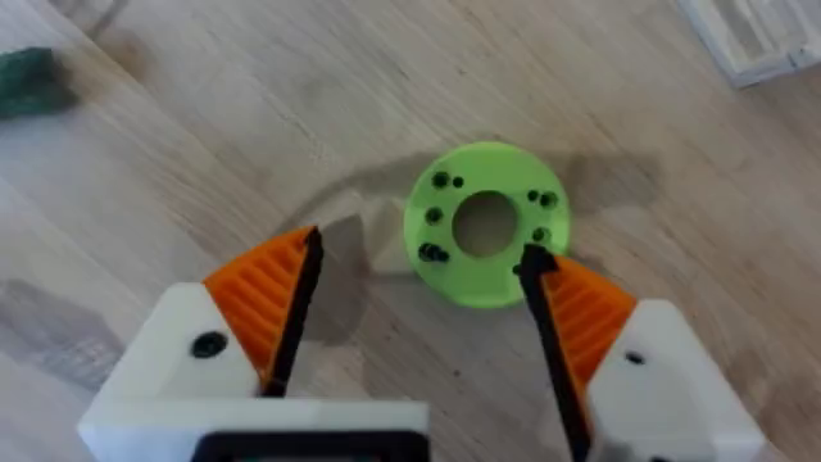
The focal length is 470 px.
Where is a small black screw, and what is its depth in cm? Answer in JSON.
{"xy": [440, 179], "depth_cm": 25.0}
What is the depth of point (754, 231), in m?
0.266
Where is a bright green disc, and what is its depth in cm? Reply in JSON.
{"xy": [494, 167], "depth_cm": 24.3}
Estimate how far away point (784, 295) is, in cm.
26.8
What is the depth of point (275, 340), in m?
0.156
